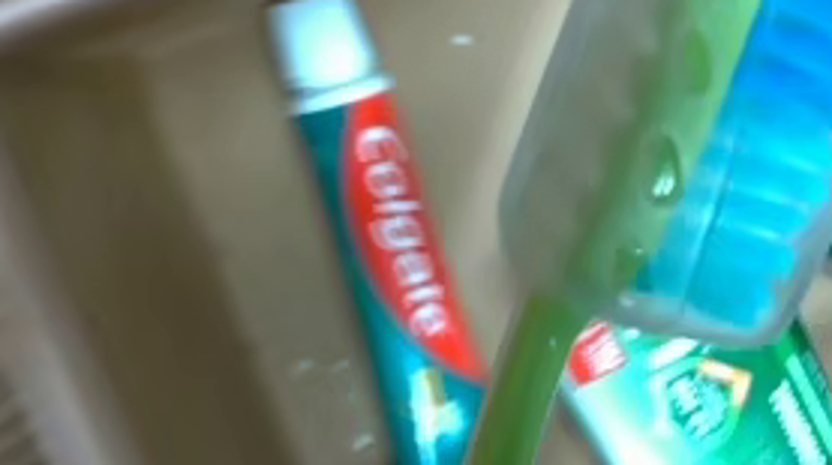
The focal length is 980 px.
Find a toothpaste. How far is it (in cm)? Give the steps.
Location: (428, 370)
Edges: (349, 281), (442, 255)
Apparent size = sqrt((442 - 349)**2 + (281 - 255)**2) = 97 px
Physical size ~ 2.1 cm
Depth = focal length * physical size / apparent size = 980 * 2.1 / 97 = 21.2 cm
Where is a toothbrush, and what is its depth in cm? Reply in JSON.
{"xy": [689, 160], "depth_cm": 8.9}
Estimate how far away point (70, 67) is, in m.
0.177
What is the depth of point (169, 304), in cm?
18.8
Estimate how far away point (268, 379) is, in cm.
23.4
